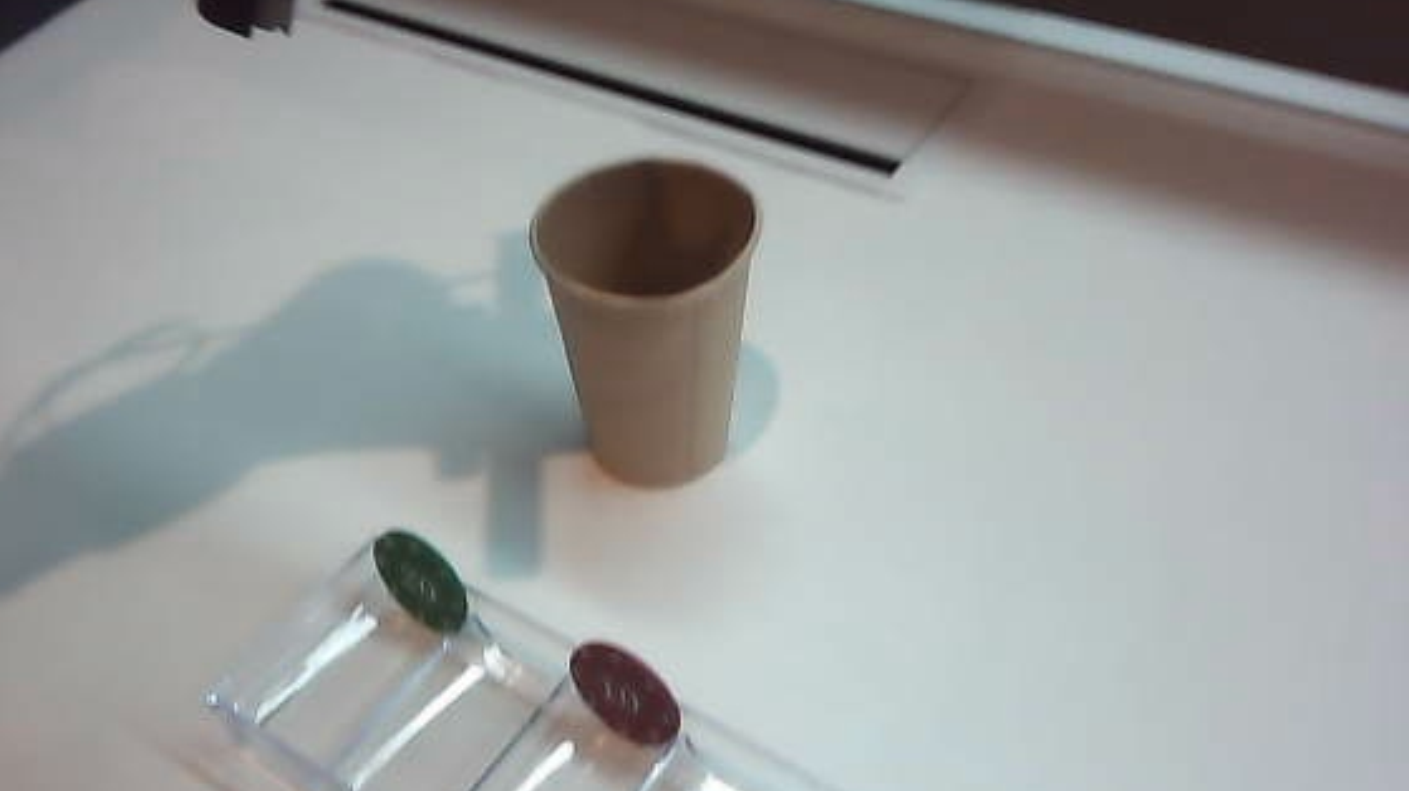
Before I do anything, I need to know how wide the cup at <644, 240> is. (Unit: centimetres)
Approximately 5.9 cm.
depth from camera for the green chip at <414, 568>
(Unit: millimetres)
Approximately 362 mm.
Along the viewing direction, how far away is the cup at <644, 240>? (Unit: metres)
Approximately 0.400 m.
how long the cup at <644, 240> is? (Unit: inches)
Approximately 4.2 in.
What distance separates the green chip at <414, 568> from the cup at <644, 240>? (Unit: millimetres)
Approximately 140 mm.
